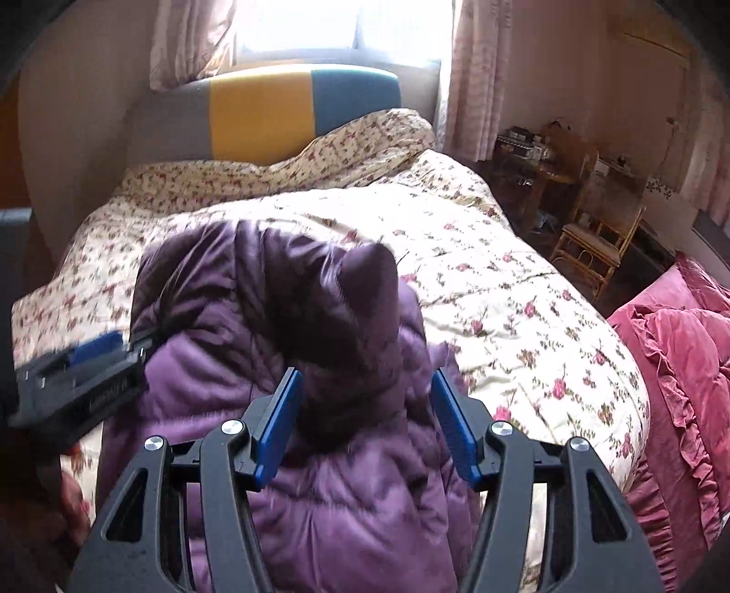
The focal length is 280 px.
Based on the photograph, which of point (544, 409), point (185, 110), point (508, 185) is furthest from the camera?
point (508, 185)

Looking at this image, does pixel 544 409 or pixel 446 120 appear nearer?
pixel 544 409

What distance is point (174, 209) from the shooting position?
2.658 feet

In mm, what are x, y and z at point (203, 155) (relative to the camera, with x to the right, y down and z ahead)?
(-579, -537, 781)

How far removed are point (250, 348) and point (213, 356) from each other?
0.023 metres

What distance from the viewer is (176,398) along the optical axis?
116 millimetres

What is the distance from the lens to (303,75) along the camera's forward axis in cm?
77.5

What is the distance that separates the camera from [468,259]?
409mm

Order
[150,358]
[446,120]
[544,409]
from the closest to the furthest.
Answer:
[150,358]
[544,409]
[446,120]

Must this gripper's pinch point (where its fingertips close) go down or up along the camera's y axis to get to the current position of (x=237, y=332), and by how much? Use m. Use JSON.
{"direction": "up", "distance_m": 0.021}

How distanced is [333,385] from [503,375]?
0.197m

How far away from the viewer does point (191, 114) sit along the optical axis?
27.13 inches

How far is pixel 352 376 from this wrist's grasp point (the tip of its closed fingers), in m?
0.018

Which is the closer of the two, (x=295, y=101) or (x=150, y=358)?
(x=150, y=358)

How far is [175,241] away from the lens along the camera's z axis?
190 mm

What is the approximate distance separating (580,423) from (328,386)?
0.260 m

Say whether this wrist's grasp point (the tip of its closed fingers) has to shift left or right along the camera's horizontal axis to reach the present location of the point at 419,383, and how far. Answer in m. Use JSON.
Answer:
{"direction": "right", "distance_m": 0.036}

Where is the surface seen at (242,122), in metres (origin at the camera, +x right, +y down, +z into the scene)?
(-0.438, -0.652, 0.778)

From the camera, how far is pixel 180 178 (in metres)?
0.763

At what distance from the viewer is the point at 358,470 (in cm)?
12.9

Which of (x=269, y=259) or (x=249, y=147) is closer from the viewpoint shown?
(x=269, y=259)

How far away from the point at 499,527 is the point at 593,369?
0.337 metres

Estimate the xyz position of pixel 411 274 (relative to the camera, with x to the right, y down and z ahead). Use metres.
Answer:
(0.062, -0.040, 0.368)

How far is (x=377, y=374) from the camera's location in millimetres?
146

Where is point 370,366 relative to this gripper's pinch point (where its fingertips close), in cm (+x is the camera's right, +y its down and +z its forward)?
(0.2, -0.5, 1.5)

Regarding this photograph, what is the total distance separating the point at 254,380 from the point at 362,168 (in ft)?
3.272

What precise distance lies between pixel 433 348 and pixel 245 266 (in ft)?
0.519
